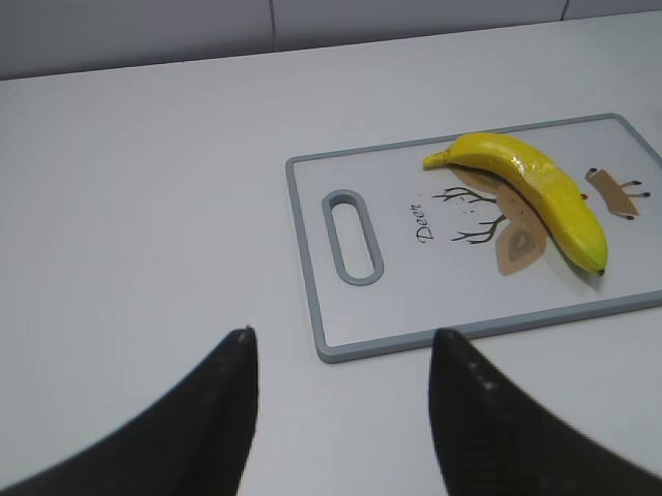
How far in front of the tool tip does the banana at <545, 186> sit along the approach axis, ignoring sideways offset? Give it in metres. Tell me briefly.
About 0.323 m.
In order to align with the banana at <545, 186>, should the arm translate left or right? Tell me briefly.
Right!
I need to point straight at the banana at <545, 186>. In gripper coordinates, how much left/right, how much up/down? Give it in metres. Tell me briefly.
Move the gripper 0.177 m right and 0.043 m down.
